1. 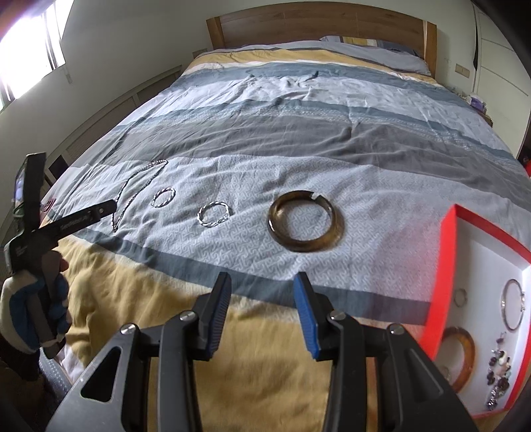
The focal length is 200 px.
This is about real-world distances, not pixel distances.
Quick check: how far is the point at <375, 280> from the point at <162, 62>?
217.0 cm
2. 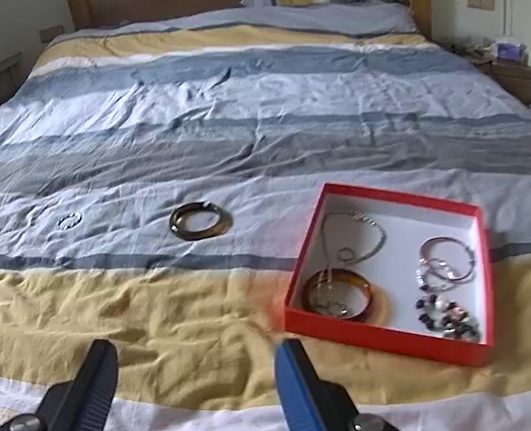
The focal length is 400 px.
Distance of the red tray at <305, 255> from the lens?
42.8 cm
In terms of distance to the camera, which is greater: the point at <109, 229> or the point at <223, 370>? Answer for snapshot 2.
the point at <109, 229>
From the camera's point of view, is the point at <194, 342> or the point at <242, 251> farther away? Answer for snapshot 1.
the point at <242, 251>
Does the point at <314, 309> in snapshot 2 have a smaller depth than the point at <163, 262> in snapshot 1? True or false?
false
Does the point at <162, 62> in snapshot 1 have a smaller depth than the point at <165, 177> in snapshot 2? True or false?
false
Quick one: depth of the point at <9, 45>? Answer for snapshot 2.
186.2 cm
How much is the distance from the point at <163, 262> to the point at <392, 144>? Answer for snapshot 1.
38.1 cm
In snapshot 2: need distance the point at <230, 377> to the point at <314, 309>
10.9 cm
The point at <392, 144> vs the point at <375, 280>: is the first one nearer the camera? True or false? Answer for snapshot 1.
false
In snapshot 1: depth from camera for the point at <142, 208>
26.9 cm
